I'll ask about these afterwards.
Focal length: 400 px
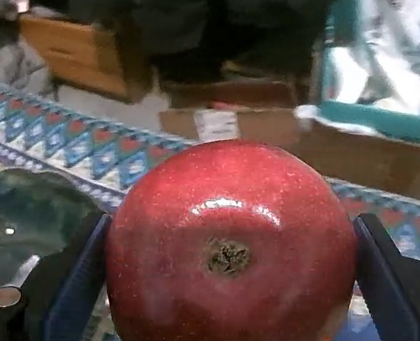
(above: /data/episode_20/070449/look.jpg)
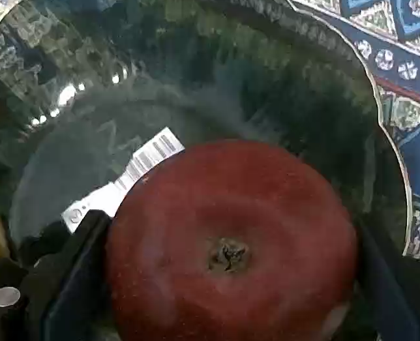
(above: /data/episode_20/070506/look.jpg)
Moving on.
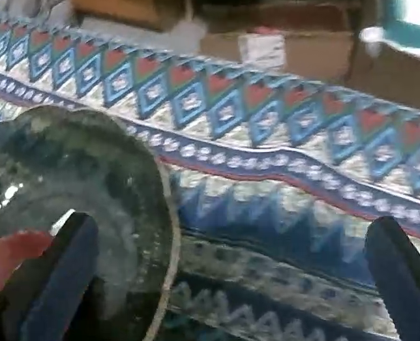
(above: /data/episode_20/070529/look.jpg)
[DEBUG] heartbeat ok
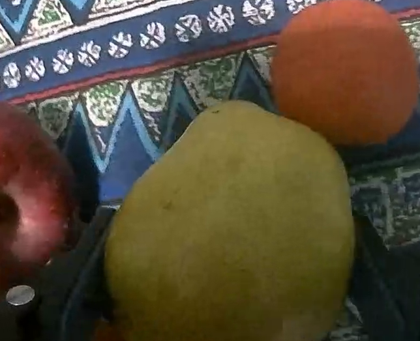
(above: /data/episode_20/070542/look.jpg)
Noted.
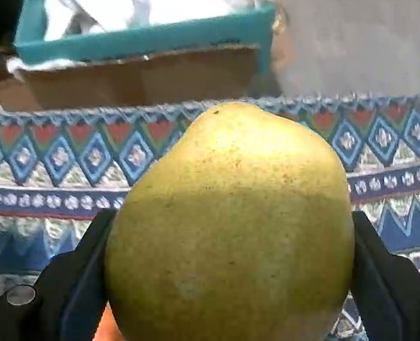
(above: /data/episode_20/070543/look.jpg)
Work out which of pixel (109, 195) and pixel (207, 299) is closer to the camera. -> Pixel (207, 299)
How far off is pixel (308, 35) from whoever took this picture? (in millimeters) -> 1008 mm
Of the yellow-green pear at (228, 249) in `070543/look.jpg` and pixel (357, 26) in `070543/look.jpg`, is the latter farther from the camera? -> Yes
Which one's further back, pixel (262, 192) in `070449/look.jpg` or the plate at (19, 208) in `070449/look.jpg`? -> The plate at (19, 208) in `070449/look.jpg`
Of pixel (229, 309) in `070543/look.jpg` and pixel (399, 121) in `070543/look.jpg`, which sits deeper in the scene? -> Pixel (399, 121) in `070543/look.jpg`
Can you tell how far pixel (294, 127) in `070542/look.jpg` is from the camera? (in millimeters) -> 91 mm
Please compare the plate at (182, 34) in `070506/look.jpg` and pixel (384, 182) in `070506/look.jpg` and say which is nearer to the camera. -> Pixel (384, 182) in `070506/look.jpg`
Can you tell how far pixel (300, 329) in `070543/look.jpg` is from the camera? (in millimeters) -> 85 mm
